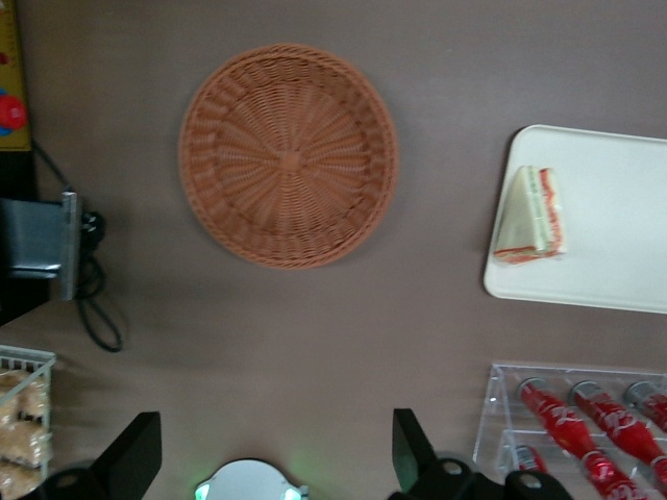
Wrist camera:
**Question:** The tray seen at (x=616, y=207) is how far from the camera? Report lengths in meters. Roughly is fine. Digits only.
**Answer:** 0.61

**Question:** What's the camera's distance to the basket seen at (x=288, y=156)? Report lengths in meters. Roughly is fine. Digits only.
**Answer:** 0.58

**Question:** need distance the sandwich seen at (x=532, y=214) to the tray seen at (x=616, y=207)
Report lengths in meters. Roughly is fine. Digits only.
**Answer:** 0.16

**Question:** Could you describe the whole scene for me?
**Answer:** A round woven basket lies on a grey-brown surface, with a white tray holding a wrapped sandwich to its right. A clear container of red bottles is at the lower right, and a pale basket of packaged food is at the lower left. Black gripper parts show along the bottom edge, and part of a yellow panel with a red button is at the upper left.

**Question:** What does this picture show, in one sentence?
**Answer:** It shows a robot gripper's view down onto a grey-brown surface with a wicker basket, a wrapped sandwich on a white tray, red bottles in a clear container and some packaged food.

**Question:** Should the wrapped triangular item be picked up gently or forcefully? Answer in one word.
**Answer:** Gently

